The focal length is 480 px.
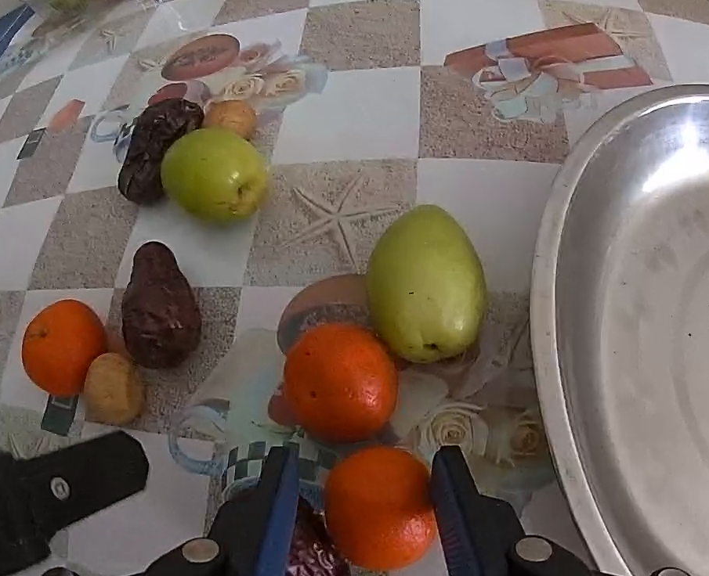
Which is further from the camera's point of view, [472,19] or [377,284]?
[472,19]

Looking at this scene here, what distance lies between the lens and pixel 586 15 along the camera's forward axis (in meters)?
0.217

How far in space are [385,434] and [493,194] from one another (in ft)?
0.338

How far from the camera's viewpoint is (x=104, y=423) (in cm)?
17.3

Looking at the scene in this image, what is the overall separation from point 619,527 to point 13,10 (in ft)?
2.669

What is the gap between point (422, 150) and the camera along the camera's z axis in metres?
0.201

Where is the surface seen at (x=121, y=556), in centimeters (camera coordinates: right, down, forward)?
(-9.1, 10.1, 14.8)

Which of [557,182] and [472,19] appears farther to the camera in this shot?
[472,19]

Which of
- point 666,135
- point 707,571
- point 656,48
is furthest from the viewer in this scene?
point 656,48

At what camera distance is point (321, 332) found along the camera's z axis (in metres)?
0.144

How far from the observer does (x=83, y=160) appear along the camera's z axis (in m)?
0.249

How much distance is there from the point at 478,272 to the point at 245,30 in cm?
22.5

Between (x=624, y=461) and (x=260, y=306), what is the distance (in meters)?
0.143

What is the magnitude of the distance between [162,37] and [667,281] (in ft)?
1.089

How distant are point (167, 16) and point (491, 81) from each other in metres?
0.246

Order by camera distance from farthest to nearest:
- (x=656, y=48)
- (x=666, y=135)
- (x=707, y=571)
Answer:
(x=656, y=48) > (x=666, y=135) > (x=707, y=571)

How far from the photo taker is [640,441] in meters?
0.134

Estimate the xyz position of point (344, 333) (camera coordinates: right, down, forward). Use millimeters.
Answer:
(-3, 13, 142)

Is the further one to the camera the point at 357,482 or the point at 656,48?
the point at 656,48

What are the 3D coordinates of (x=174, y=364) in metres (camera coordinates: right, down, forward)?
(-0.066, 0.027, 0.166)

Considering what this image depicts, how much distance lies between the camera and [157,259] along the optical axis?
0.179 metres

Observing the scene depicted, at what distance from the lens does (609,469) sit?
0.128 meters

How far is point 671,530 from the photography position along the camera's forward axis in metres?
0.119
